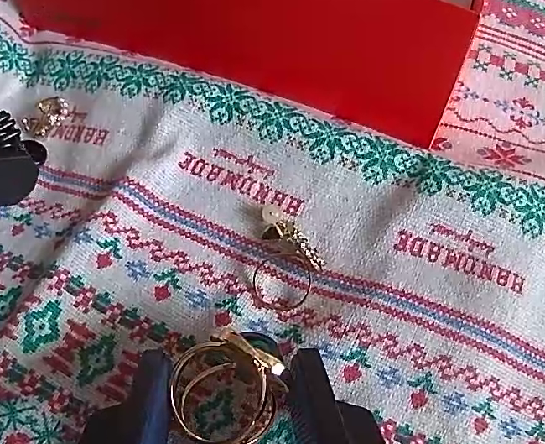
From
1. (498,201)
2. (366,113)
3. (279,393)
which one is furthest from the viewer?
(366,113)

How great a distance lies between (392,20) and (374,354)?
3.60 inches

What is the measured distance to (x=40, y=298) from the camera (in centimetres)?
13.3

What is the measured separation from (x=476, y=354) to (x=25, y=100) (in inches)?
7.21

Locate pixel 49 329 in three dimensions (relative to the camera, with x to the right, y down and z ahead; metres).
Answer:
(-0.061, 0.029, 0.130)

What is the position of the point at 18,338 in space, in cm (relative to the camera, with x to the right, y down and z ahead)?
(-6.9, 3.2, 12.6)

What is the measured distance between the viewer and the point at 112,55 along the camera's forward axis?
0.182 metres

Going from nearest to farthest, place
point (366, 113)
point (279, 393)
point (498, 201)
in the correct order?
point (279, 393)
point (498, 201)
point (366, 113)

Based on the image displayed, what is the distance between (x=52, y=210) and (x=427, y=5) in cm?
12.8

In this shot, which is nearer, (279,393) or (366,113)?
(279,393)

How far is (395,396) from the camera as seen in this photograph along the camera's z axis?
12.4 cm

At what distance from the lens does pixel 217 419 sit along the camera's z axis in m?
0.118

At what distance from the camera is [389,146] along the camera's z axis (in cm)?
15.8

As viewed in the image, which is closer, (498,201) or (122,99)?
(498,201)

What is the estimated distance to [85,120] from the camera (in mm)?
172

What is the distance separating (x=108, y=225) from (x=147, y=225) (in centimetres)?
1.2

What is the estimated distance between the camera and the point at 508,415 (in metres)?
0.122

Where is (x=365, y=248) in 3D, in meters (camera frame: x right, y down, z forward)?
(0.027, 0.008, 0.148)

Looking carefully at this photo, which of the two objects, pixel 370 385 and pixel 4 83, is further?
pixel 4 83

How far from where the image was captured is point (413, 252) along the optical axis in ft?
0.478

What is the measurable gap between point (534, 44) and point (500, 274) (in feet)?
0.419

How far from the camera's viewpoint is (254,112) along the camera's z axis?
0.163m

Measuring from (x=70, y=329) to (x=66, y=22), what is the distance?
0.434ft
